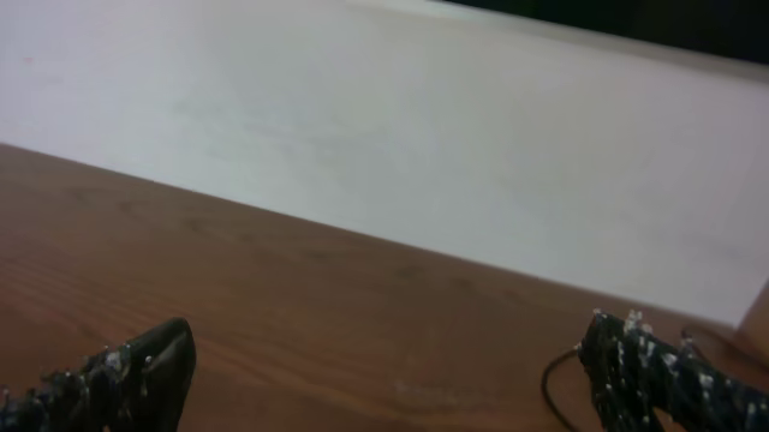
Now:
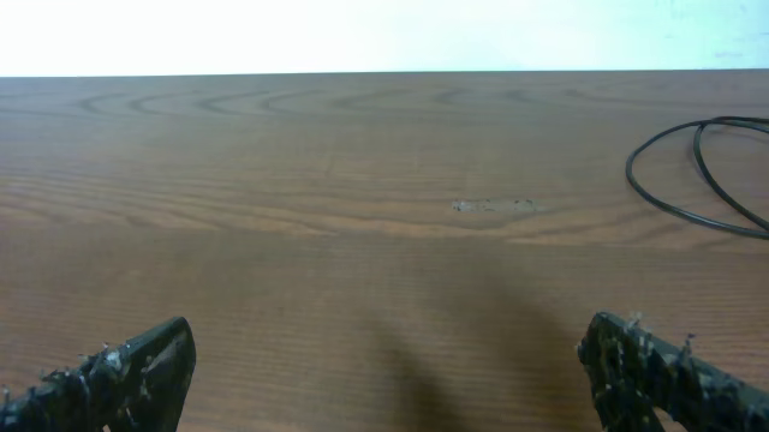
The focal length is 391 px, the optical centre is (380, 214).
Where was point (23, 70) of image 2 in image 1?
[30, 143]
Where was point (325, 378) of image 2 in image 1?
out of view
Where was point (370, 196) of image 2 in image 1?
[320, 356]
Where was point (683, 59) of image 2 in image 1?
[598, 285]
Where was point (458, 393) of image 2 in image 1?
out of view
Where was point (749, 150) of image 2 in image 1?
hidden
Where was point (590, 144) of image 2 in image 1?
[516, 347]
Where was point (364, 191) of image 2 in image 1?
[316, 350]
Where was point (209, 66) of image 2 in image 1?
[206, 187]
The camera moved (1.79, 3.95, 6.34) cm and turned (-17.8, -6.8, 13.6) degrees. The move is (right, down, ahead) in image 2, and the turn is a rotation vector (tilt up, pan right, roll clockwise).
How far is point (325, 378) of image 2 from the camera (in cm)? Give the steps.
In image 1: out of view, so can't triangulate
Estimated depth ≈ 24.2 cm
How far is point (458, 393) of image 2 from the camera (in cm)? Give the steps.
In image 1: out of view, so can't triangulate
Estimated depth ≈ 23.1 cm
